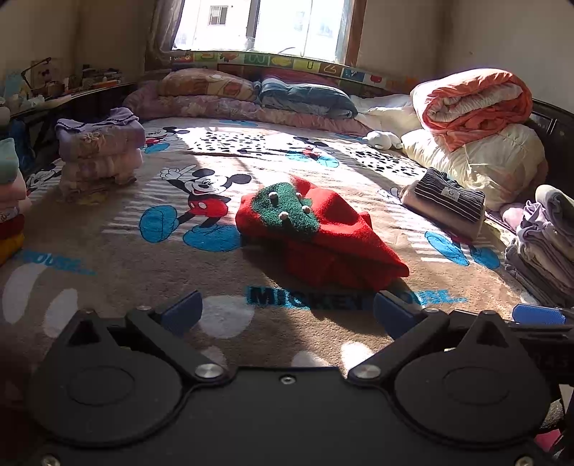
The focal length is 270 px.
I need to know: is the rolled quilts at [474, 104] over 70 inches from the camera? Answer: Nope.
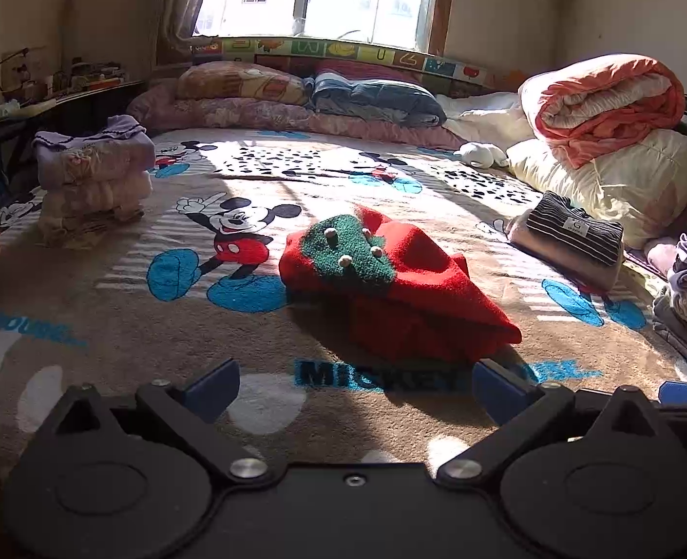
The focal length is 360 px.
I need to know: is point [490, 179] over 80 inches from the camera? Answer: Nope.
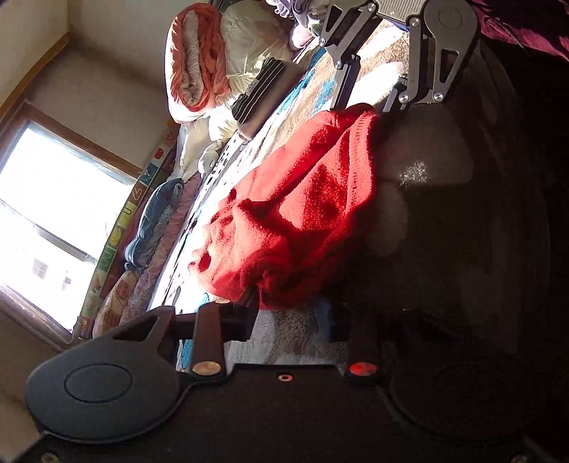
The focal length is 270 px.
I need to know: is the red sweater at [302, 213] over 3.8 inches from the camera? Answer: Yep.
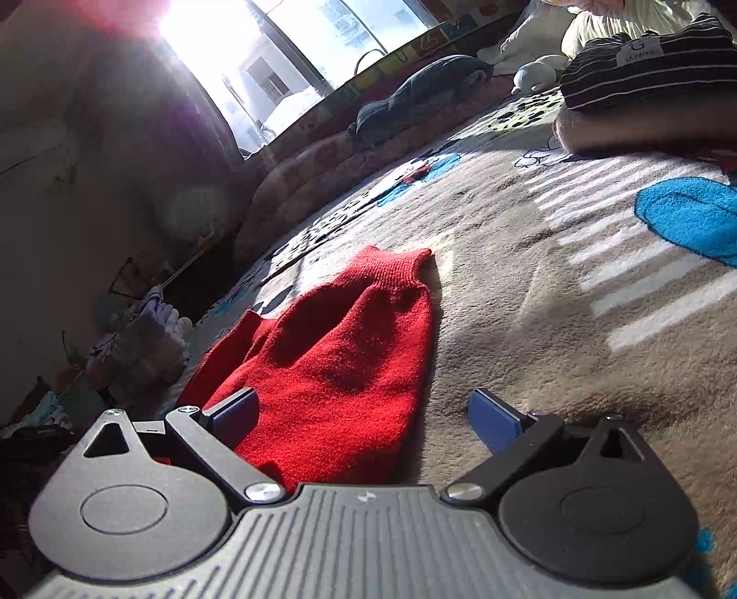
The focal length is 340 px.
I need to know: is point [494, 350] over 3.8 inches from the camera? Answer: Yep.
